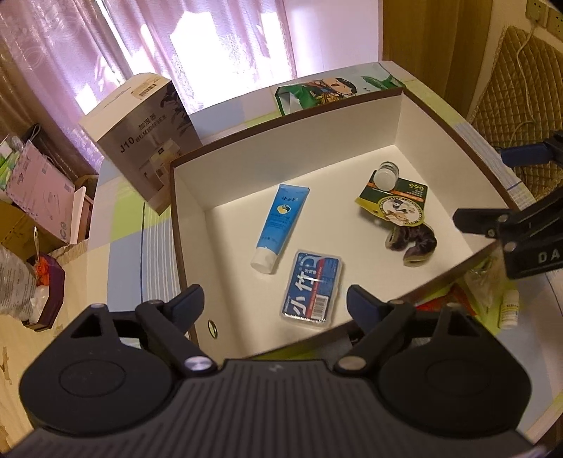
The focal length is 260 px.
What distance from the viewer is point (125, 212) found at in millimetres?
433

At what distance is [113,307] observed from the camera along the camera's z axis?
33.9cm

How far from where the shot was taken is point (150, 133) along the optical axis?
1.052ft

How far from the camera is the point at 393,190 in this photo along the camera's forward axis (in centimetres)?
34.4

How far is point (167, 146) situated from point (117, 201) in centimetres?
19.4

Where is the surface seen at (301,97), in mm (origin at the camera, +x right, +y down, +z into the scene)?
(42, -210, 397)

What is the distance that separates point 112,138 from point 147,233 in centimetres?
17.5

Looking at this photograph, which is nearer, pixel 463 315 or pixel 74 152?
pixel 463 315

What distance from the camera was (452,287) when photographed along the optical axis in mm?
254

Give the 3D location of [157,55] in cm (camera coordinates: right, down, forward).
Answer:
(-59.7, -85.2, 102.4)

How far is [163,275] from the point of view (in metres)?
0.354

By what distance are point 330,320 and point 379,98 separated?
297mm

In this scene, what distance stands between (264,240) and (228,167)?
10.8cm

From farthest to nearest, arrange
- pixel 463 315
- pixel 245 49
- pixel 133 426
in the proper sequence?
pixel 245 49 > pixel 463 315 > pixel 133 426

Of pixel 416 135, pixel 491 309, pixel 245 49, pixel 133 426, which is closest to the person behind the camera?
pixel 133 426

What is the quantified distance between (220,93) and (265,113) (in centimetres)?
101.4

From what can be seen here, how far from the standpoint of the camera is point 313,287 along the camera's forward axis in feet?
0.918

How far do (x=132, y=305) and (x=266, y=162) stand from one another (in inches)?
11.37

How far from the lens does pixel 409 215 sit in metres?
0.302

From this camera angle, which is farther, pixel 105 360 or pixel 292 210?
pixel 292 210

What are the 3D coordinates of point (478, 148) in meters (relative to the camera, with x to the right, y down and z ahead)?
(0.379, -0.141, 0.368)

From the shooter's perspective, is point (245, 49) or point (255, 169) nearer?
point (255, 169)

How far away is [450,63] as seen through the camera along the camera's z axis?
1.942ft
